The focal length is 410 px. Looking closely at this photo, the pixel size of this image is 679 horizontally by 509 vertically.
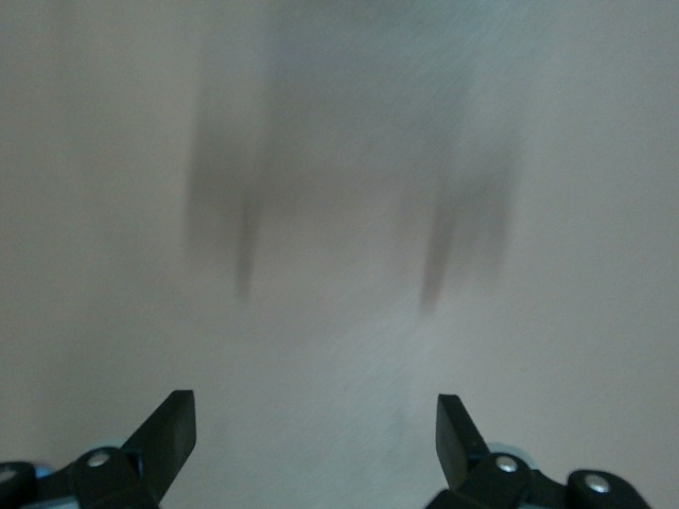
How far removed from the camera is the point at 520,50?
183 millimetres

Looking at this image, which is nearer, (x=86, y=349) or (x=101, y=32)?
(x=101, y=32)

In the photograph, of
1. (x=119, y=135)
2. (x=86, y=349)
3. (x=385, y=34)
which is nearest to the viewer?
(x=385, y=34)

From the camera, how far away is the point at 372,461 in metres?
0.224

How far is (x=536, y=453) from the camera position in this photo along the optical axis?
0.214 m

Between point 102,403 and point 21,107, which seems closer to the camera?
point 21,107

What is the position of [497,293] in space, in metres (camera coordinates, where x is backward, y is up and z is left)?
(-0.202, -0.017, -0.076)

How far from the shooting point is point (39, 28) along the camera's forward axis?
0.665 feet

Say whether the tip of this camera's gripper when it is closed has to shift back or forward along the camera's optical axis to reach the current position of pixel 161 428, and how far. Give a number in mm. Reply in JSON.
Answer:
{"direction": "back", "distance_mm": 40}

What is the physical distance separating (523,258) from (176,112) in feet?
0.605

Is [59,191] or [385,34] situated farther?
[59,191]

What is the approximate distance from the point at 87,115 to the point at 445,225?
0.619 feet

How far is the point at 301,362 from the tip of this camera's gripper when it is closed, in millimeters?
56

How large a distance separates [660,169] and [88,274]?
29.0cm

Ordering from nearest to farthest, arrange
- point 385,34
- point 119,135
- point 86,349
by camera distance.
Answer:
point 385,34
point 119,135
point 86,349

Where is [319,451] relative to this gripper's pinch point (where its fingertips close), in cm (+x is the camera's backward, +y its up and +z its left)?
(-6.2, -4.4, 0.2)

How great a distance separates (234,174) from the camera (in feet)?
0.673

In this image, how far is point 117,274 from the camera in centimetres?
22.1

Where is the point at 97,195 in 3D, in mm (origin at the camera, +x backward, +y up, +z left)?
(-215, 33, 129)

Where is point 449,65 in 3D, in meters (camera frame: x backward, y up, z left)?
(-0.187, 0.089, -0.049)

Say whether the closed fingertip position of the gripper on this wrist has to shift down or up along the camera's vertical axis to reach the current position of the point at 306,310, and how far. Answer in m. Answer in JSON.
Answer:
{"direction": "up", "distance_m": 0.036}

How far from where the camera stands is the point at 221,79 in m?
0.198

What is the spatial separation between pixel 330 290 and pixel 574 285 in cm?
11.9

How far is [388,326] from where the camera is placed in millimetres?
210

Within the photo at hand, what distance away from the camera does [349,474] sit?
0.745ft

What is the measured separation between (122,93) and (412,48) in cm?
14.4
